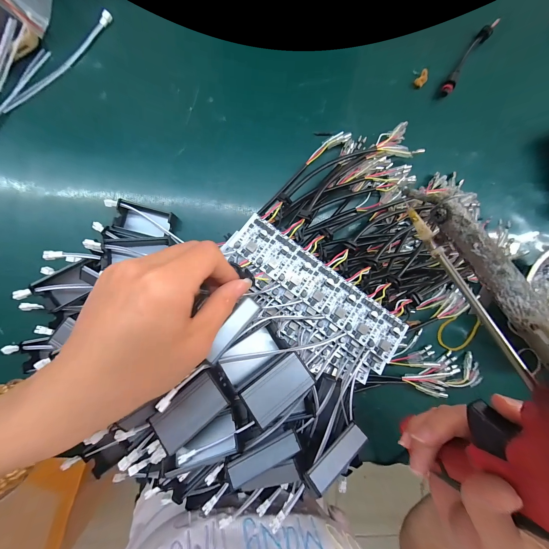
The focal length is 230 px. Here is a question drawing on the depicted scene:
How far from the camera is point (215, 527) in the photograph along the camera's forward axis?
7.54 inches

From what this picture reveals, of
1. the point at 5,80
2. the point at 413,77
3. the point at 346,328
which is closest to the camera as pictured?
the point at 346,328

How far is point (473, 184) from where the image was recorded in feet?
0.897

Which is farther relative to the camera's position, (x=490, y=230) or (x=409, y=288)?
(x=490, y=230)

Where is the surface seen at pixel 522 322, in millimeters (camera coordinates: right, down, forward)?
(102, 20, 95)

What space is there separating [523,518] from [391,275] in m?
0.155

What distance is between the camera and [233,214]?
0.818 ft

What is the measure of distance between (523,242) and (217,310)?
0.367 metres

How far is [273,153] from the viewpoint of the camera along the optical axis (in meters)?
0.255

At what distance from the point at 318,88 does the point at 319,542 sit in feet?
1.460

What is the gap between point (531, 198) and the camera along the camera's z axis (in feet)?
0.931

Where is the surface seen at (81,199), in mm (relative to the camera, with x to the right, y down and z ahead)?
(-197, -77, 236)

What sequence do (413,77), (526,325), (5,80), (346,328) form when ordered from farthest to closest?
(413,77), (5,80), (346,328), (526,325)

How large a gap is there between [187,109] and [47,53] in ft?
0.485

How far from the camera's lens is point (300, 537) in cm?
19.9

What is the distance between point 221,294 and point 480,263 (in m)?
0.139

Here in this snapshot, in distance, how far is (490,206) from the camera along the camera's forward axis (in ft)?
0.906

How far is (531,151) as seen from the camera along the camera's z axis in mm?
287

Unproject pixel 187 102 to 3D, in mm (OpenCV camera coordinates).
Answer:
(-94, -185, 250)

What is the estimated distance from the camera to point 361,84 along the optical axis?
0.271m

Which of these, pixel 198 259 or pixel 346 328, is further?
pixel 346 328

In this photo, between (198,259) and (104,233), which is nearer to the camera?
(198,259)

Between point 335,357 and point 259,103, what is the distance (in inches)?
10.97
